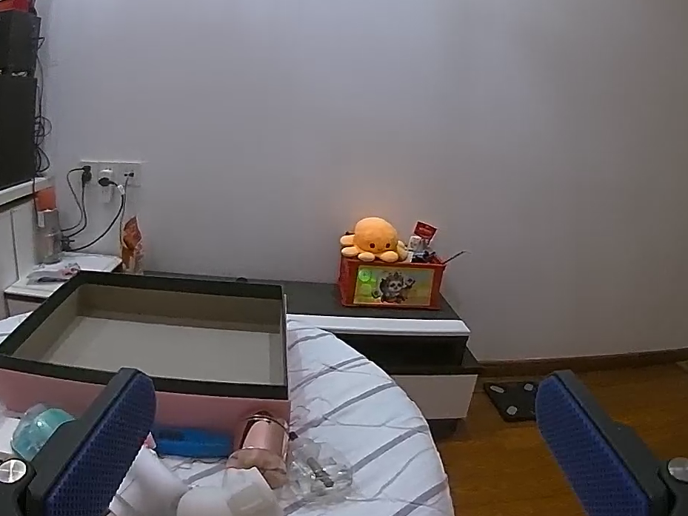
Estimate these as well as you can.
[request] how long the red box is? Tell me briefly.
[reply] Looks like 0.33 meters.
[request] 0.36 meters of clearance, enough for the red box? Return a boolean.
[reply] True
